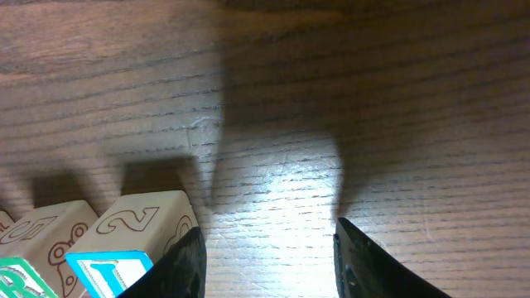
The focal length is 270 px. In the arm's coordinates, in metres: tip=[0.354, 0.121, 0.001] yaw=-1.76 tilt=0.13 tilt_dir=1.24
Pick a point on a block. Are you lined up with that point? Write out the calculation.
Block: at (147, 219)
Going straight down, the gripper lands at: (266, 223)
Offset right in the image ≈ -0.038 m
Offset up in the image ≈ 0.011 m
Image right, in the arm's axes = (cos(yaw), sin(yaw)) = (cos(-1.76), sin(-1.76)) = (-0.188, -0.982)
Image up, in the arm's axes = (-sin(yaw), cos(yaw)) = (0.982, -0.188)
Move = offset right × image right + offset up × image up = -0.038 × (-0.188, -0.982) + 0.011 × (0.982, -0.188) = (0.018, 0.035) m
Goal = tip + move = (0.354, 0.121) + (0.018, 0.035) = (0.372, 0.156) m
Length of the move = √(0.018² + 0.035²) = 0.039 m
Lined up (within 0.02 m)? 0.039 ≥ 0.02, so no
